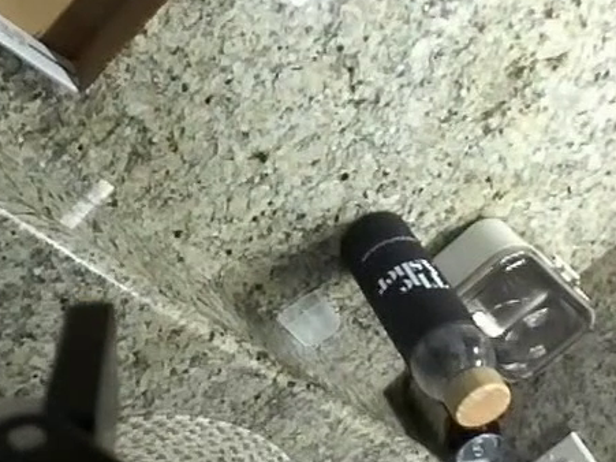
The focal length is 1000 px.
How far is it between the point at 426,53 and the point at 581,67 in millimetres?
167

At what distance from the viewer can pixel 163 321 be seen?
80.9cm

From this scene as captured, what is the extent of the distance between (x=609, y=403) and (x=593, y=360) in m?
0.053

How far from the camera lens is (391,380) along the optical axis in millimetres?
1157

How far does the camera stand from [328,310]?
1.047 meters

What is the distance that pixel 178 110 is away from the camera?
830mm

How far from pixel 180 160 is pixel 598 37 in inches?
15.74

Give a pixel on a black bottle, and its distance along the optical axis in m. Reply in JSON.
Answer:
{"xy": [406, 284], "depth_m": 0.909}

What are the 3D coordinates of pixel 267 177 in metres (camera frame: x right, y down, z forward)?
(-0.038, -0.049, 0.908)

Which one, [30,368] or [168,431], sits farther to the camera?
[168,431]

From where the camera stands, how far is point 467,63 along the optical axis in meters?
0.911

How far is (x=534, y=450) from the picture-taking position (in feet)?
3.575

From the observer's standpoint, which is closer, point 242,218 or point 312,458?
point 242,218

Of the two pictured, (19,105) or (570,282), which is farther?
(570,282)

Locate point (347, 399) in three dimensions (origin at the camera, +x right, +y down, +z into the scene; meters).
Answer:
(0.038, 0.170, 1.016)

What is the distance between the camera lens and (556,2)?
0.903 metres

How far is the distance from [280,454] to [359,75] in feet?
1.216

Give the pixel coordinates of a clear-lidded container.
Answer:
(537, 310)

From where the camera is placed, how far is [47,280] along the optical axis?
740 mm
